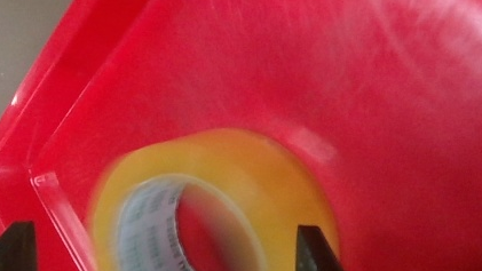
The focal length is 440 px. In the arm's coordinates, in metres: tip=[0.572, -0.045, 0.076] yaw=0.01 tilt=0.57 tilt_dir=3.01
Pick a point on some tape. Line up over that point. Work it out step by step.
Tape: pixel (208, 237)
Where the gripper would land: (255, 184)
Gap right in the picture ≈ -0.028 m
Gap up in the picture ≈ -0.035 m
Picture right, in the arm's axes = (cos(yaw), sin(yaw)) = (cos(0.01), sin(0.01)) = (1.000, 0.010)
Picture up, in the arm's axes = (-sin(yaw), cos(yaw)) = (-0.010, 1.000)
Move = gap right × picture right + gap up × picture up = -0.028 × (1.000, 0.010) + (-0.035) × (-0.010, 1.000) = (-0.028, -0.035) m
New position = tip + move = (0.572, -0.045) + (-0.028, -0.035) = (0.544, -0.080) m
Length of the move = √((-0.028)² + (-0.035)²) = 0.045 m
Lined up before moving (within 0.02 m)? 0.045 ≥ 0.02, so no
